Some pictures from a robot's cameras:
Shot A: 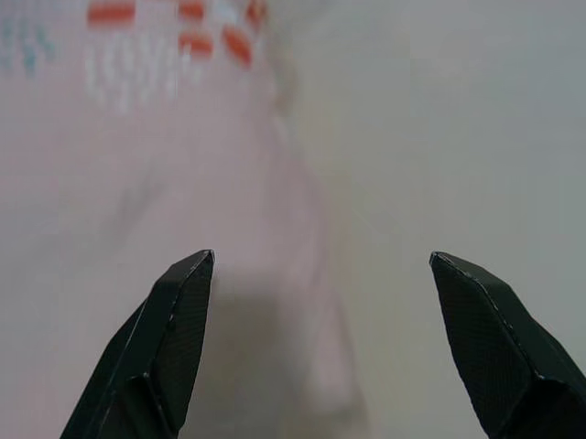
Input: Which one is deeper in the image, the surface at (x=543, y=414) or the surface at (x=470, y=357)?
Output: Seen from the camera, of the surface at (x=470, y=357) and the surface at (x=543, y=414) the further one is the surface at (x=470, y=357).
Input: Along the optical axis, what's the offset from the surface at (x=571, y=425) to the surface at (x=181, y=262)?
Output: In this image, the surface at (x=181, y=262) is behind the surface at (x=571, y=425) by roughly 3.9 centimeters.
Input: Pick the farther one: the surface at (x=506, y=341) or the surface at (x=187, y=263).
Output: In this photo, of the surface at (x=506, y=341) and the surface at (x=187, y=263), the more distant one is the surface at (x=187, y=263).
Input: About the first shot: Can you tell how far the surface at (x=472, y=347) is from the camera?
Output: The estimated depth of the surface at (x=472, y=347) from the camera is 8.9 centimeters.
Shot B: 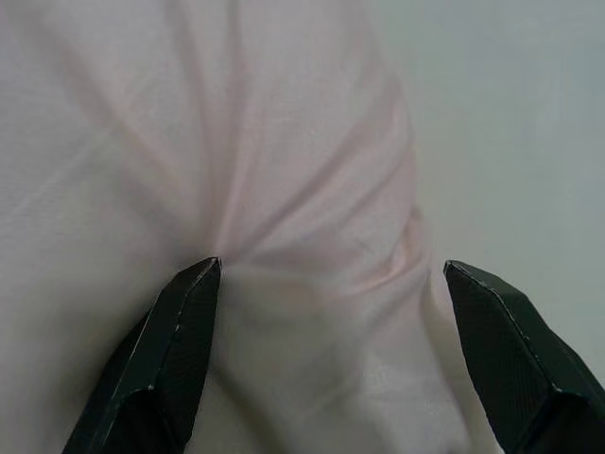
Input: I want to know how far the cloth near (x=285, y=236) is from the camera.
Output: The camera depth at the cloth near (x=285, y=236) is 10.6 centimeters.
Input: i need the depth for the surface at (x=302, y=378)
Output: Relative to the camera, the surface at (x=302, y=378) sits at a depth of 9.8 centimeters.
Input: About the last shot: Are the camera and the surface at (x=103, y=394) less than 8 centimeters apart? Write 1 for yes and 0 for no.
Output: 1
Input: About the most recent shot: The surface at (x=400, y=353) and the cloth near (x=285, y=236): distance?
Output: The 3D distance between the surface at (x=400, y=353) and the cloth near (x=285, y=236) comes to 4.6 centimeters.
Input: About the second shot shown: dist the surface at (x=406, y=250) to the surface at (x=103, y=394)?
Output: The surface at (x=406, y=250) and the surface at (x=103, y=394) sit about 8.7 centimeters from each other.
